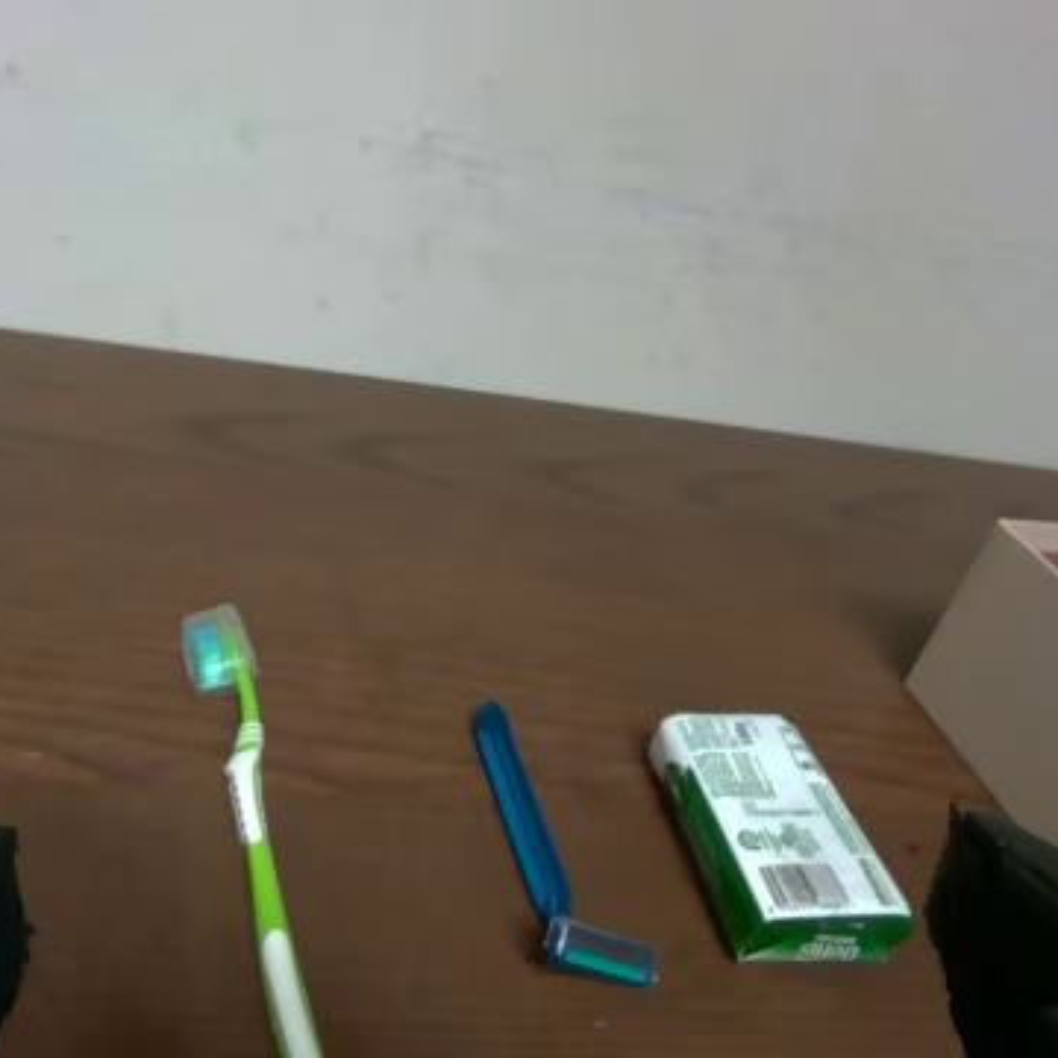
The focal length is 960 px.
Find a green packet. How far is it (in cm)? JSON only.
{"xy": [794, 880], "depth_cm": 29.0}
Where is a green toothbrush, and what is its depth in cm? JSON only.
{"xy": [221, 659], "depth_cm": 34.5}
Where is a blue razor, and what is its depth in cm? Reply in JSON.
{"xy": [592, 953], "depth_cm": 27.3}
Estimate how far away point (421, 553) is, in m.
0.452
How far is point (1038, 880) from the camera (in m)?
0.080
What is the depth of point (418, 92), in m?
0.521
